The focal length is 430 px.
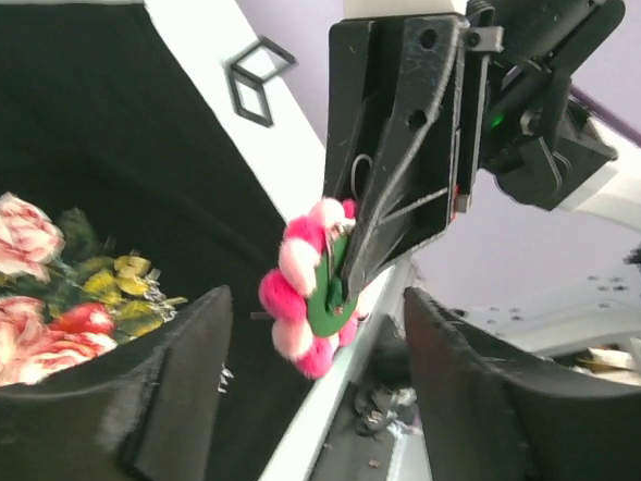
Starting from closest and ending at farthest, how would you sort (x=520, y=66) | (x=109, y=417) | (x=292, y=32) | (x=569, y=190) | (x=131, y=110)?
(x=109, y=417) → (x=520, y=66) → (x=569, y=190) → (x=131, y=110) → (x=292, y=32)

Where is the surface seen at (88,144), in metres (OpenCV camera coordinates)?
(-0.198, -0.082, 0.361)

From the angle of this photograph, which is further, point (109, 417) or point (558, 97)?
point (558, 97)

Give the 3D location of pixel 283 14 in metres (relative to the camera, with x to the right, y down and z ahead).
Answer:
(-0.064, -0.388, 0.730)

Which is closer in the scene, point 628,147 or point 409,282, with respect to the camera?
point 628,147

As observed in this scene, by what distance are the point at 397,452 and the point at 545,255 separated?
44.7 centimetres

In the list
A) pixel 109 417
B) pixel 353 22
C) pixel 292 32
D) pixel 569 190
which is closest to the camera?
pixel 109 417

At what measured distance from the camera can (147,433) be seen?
0.255 ft

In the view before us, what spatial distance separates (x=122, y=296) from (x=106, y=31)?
10.95 inches

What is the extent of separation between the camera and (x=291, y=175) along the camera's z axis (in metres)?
0.62

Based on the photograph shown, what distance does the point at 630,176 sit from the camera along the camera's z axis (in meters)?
0.30

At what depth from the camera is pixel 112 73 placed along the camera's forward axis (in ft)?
1.36

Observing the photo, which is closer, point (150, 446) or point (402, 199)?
point (150, 446)

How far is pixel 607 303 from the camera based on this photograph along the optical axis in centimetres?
43.2

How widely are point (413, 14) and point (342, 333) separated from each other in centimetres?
14.5

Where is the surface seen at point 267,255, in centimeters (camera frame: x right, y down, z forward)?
(-6.3, 1.7, 50.0)

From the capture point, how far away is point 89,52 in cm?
40.0

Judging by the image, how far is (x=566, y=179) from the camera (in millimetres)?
292

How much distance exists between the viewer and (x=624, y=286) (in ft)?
1.38

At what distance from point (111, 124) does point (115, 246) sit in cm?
12.2

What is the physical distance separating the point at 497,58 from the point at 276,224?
345mm

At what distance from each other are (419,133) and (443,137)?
0.02 m

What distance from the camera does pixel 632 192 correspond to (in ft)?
1.01
